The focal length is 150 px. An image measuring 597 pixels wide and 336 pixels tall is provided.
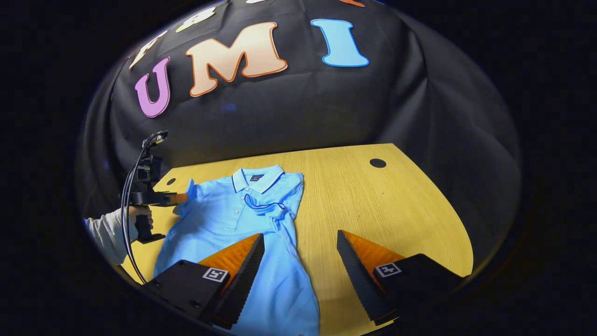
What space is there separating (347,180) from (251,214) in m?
0.26

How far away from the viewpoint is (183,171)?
0.54 metres

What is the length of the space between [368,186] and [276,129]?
1.180 ft

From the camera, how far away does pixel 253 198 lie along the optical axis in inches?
13.82

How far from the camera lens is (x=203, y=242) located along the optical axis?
0.24 metres

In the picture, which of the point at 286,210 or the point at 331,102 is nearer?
the point at 286,210

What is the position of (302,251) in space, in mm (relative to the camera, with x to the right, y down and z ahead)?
(6, 160, 229)

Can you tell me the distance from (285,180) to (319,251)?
0.23 m

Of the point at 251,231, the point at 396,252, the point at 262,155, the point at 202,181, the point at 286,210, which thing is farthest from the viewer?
the point at 262,155

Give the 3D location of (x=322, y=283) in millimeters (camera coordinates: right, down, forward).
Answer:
(37, 200, 169)

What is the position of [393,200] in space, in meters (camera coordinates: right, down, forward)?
(0.217, 0.076, 0.287)

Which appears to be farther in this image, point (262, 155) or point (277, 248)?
point (262, 155)

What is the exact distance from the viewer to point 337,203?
31.5 centimetres

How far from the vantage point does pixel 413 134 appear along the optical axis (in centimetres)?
50.1

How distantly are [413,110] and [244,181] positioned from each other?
73.6cm

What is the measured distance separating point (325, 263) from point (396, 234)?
14.7cm

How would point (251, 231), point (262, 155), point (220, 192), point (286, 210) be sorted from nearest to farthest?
point (251, 231)
point (286, 210)
point (220, 192)
point (262, 155)

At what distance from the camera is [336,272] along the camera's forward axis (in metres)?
0.18

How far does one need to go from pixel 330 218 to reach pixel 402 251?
16.9cm

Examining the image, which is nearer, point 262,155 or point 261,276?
point 261,276

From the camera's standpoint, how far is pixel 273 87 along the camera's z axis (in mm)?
389

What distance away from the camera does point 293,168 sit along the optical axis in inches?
18.16

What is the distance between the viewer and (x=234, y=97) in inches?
15.69
